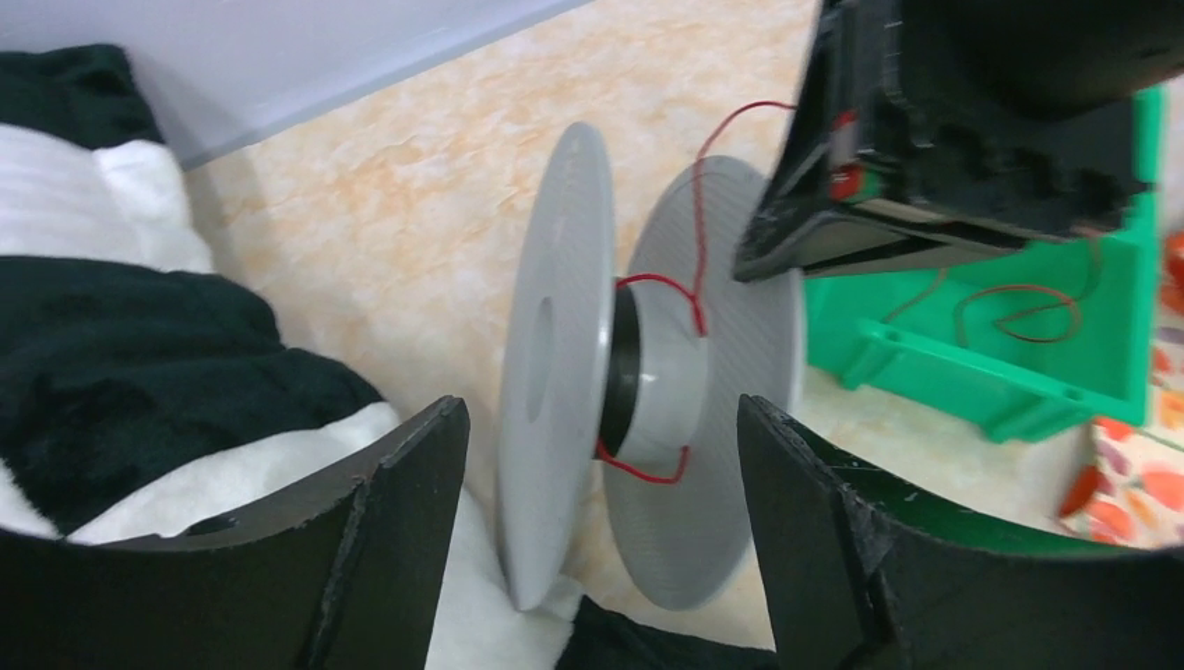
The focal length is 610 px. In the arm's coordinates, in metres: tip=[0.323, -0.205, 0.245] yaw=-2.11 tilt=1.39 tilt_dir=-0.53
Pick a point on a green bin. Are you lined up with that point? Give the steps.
Green bin: at (978, 366)
Where the gripper would land if lowered straight down: (619, 563)
Error right in the image: about 0.186 m
Error up in the image: about 0.080 m
Image right, in the arm's axes = (cos(yaw), sin(yaw)) = (cos(-2.11), sin(-2.11)) = (-0.513, -0.858)
Image up, in the arm's axes = (-sin(yaw), cos(yaw)) = (0.858, -0.513)
Move = error right * image right + error up * image up = 0.186 * (-0.513, -0.858) + 0.080 * (0.858, -0.513) = (-0.027, -0.201) m
Target = tip + move = (0.323, -0.205) + (-0.027, -0.201) = (0.296, -0.406) m
Distance to move = sqrt((-0.027)^2 + (-0.201)^2) = 0.203 m
Lined up (within 0.02 m)? 0.203 >= 0.02, so no
